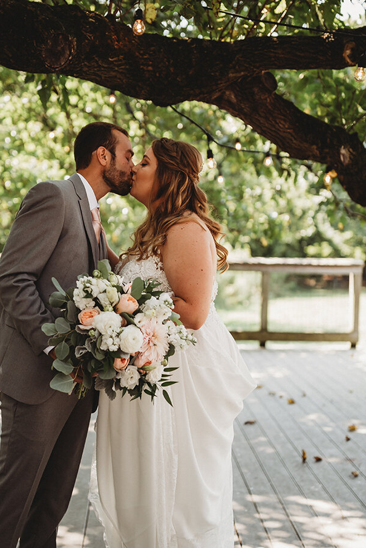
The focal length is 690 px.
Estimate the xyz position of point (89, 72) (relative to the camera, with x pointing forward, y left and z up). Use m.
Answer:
(3.61, 0.48, 1.05)

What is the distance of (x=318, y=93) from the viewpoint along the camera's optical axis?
18.8 ft

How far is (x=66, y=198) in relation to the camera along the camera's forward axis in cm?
282

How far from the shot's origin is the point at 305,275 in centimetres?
1073

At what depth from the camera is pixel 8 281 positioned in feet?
8.82

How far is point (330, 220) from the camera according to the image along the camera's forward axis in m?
7.92

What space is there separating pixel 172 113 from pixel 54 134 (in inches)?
64.3

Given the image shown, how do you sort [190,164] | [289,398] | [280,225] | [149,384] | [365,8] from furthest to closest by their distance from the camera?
[280,225] > [289,398] > [365,8] > [190,164] > [149,384]

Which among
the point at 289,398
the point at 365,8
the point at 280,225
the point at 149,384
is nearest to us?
the point at 149,384

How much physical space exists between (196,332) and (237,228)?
25.5ft

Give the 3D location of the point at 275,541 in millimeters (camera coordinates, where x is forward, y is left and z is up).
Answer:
(4005, -537, -1553)

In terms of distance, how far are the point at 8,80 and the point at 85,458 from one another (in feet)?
15.5

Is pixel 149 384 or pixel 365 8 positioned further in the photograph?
pixel 365 8

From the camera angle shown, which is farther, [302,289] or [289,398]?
[302,289]

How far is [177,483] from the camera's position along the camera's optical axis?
301 cm

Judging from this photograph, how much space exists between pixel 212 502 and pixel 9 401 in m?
1.01

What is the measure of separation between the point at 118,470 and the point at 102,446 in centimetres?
13

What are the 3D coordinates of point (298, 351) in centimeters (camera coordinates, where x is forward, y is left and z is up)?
(1012, -168, -114)

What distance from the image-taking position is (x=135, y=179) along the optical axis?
126 inches

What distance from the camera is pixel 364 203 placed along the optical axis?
522cm

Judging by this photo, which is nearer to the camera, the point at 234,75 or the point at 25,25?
the point at 25,25

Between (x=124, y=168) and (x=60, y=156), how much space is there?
6.55 meters

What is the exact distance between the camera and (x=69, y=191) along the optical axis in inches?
113
